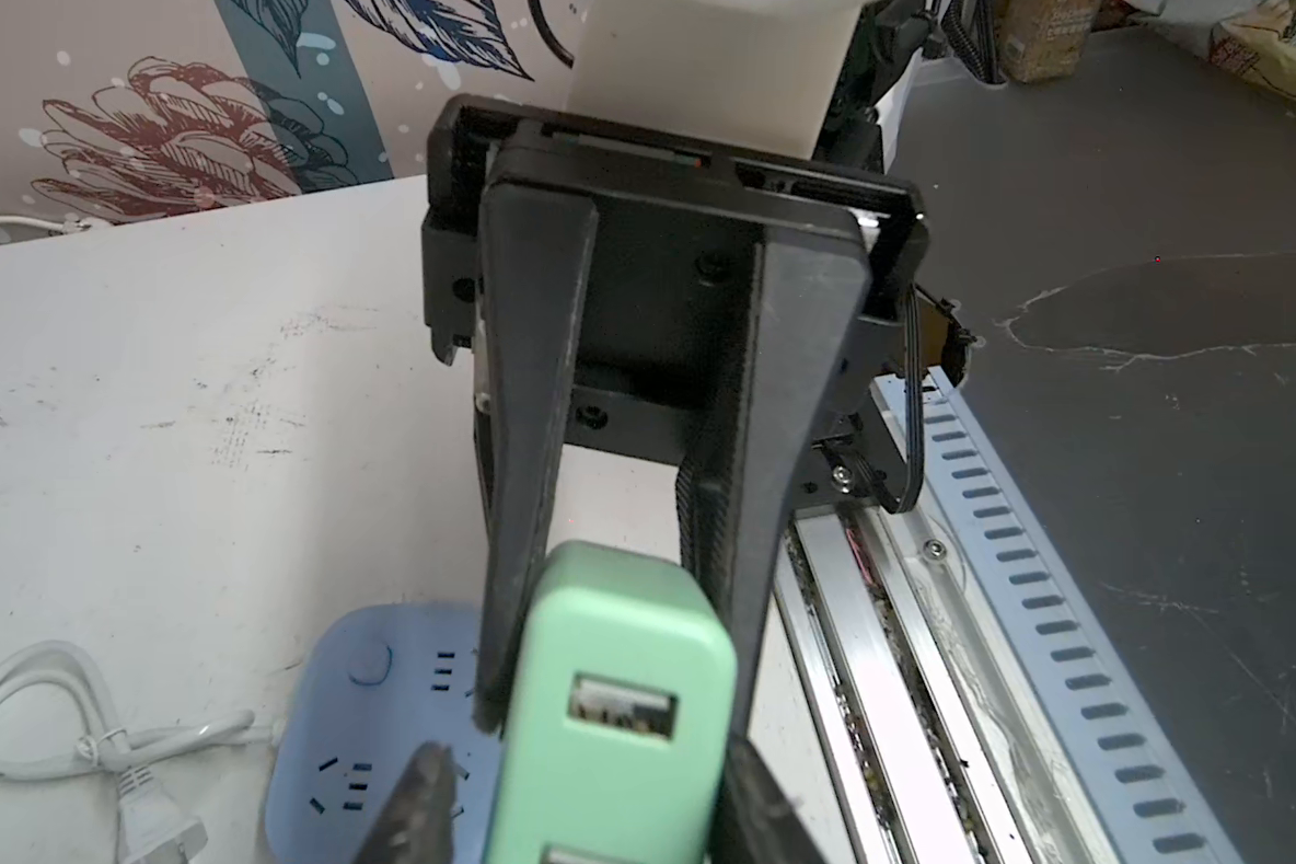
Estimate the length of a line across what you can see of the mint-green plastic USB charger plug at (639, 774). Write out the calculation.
Real size ≈ 2.5 cm
Edges: (502, 750), (716, 789)
Size in the image = √((716 − 502)² + (789 − 750)²) = 218 px
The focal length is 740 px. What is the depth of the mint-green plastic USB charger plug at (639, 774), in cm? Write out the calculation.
Depth = focal length × real size / size in the image = 740 × 2.5 / 218 = 8.5 cm
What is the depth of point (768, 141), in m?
0.15
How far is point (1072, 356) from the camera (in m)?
0.41
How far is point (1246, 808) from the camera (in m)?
0.27
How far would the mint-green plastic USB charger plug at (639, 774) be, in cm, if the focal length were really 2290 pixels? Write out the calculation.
Depth = focal length × real size / size in the image = 2290 × 2.5 / 218 = 26.3 cm
